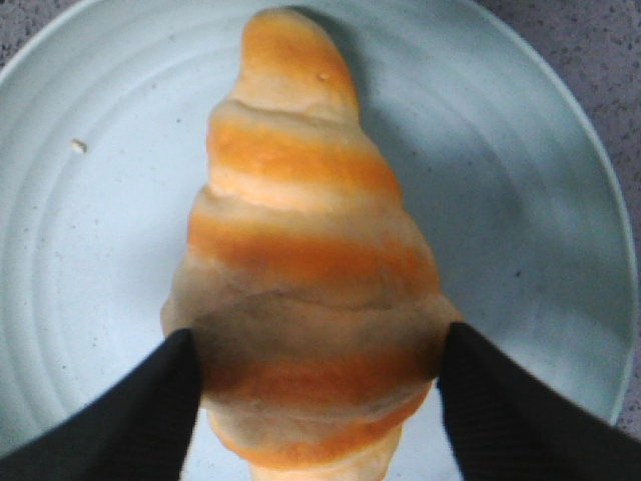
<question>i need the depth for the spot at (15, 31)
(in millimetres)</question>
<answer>~163 millimetres.</answer>
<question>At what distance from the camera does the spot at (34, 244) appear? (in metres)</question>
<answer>~0.161 metres.</answer>
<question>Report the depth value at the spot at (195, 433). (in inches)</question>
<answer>~4.2 inches.</answer>
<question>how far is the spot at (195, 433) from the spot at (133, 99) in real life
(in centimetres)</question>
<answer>~10.6 centimetres.</answer>
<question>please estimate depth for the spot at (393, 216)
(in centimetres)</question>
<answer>~12.8 centimetres.</answer>
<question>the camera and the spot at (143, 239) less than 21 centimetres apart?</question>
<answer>Yes.</answer>
